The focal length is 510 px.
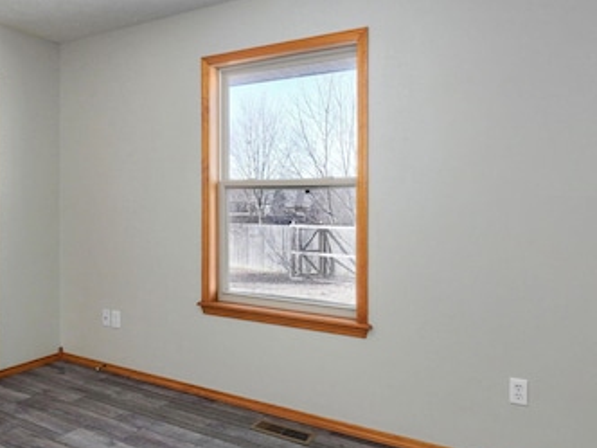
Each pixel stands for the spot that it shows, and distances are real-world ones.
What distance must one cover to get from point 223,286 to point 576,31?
237 centimetres

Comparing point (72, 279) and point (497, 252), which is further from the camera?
point (72, 279)

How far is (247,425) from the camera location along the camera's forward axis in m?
2.97

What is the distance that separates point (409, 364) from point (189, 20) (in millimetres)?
2572

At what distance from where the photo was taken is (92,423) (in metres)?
2.84

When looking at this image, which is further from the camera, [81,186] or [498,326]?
[81,186]

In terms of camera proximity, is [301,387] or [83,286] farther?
[83,286]

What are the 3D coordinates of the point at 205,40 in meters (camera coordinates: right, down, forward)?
(-0.64, -1.23, 3.33)

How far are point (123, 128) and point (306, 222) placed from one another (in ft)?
5.22

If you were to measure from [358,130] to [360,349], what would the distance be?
4.00 feet

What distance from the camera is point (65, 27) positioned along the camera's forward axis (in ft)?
11.8

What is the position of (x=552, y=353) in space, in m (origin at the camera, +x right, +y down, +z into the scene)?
(1.13, 0.59, 2.53)

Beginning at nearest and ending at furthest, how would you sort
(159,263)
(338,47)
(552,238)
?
(552,238)
(338,47)
(159,263)

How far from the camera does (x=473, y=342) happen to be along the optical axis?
2670 millimetres

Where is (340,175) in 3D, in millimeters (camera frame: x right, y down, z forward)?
(225, -287, 3060)

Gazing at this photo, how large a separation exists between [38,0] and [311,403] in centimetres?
306

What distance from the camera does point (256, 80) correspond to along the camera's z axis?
3334 mm

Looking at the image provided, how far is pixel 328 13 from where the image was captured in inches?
117

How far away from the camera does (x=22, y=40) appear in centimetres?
364

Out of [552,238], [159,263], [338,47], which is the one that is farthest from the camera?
[159,263]

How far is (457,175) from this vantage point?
269 cm

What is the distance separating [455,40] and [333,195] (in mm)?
1029

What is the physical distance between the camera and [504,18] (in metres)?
2.59
